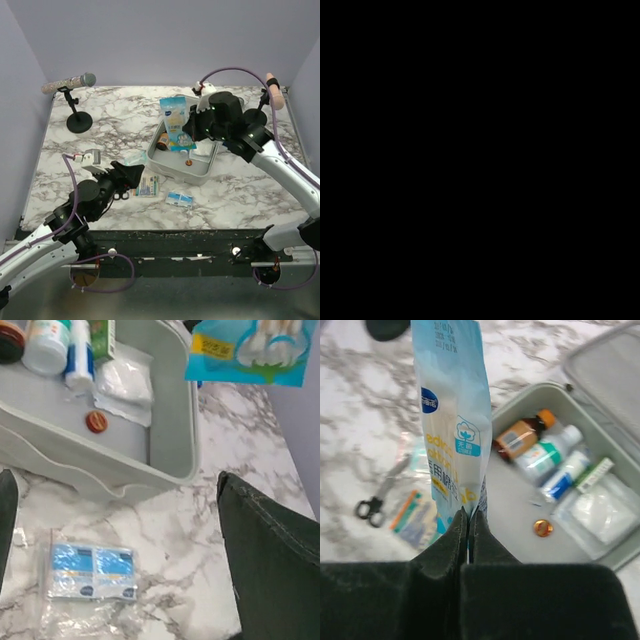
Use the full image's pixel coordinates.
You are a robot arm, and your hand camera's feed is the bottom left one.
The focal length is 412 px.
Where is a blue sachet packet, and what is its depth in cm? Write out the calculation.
Pixel: (93, 572)
Edges: (88, 600), (91, 546)
Span in the image = sqrt((91 - 88)**2 + (600 - 546)**2) = 54 px
Physical span ~ 4.9 cm
Distance = focal length * physical span / span in the image = 412 * 4.9 / 54 = 37.4 cm
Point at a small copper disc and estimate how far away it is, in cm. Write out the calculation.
Pixel: (97, 421)
Edges: (88, 413), (106, 431)
Span in the image = sqrt((106 - 88)**2 + (431 - 413)**2) = 25 px
Physical span ~ 2.8 cm
Distance = focal length * physical span / span in the image = 412 * 2.8 / 25 = 46.1 cm
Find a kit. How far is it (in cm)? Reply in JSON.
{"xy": [4, 438], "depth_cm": 32.9}
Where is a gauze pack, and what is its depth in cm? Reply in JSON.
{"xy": [125, 383], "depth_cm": 50.0}
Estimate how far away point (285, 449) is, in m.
0.789
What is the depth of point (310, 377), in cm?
81.6
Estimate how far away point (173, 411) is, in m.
0.500
